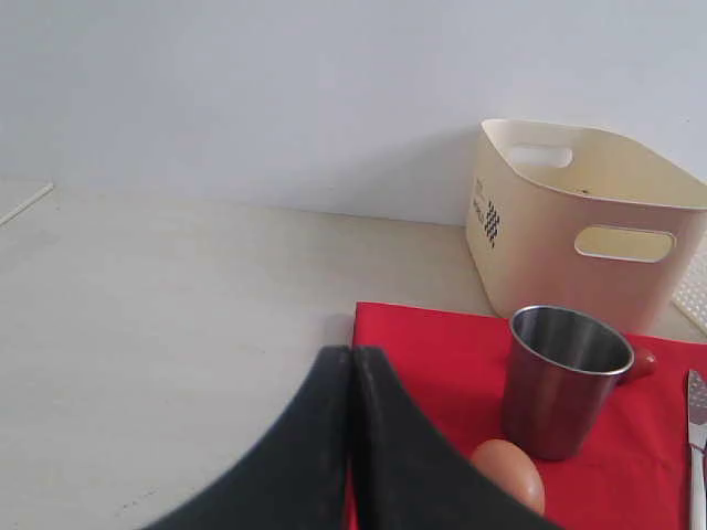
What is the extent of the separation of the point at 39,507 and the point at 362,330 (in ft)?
0.821

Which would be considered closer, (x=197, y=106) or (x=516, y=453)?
(x=516, y=453)

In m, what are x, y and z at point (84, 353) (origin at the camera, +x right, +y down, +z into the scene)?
(-0.207, 0.088, 0.425)

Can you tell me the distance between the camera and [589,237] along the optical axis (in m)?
0.544

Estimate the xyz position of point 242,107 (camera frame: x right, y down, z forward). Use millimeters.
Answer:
(-130, -159, 651)

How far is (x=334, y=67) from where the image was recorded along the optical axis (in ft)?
2.047

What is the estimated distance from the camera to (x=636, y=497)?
0.342 meters

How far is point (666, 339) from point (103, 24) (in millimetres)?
667

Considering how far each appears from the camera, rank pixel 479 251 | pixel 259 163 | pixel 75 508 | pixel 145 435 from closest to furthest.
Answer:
pixel 75 508, pixel 145 435, pixel 479 251, pixel 259 163

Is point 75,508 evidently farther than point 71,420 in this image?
No

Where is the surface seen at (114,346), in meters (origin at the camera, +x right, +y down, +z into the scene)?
(-0.189, 0.084, 0.436)

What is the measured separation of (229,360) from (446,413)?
0.566 feet

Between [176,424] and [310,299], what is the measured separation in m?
0.181

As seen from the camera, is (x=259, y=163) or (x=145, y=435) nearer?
(x=145, y=435)

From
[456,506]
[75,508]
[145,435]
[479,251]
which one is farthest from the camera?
[479,251]

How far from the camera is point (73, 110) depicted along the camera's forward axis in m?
0.662

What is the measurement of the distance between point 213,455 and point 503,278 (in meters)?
0.300

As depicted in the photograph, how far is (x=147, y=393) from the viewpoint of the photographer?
1.289 ft

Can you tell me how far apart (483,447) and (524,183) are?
0.756 feet

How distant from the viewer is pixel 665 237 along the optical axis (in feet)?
1.505

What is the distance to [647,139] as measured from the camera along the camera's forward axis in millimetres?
657

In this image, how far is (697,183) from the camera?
0.493 m

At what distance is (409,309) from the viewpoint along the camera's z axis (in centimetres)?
49.6
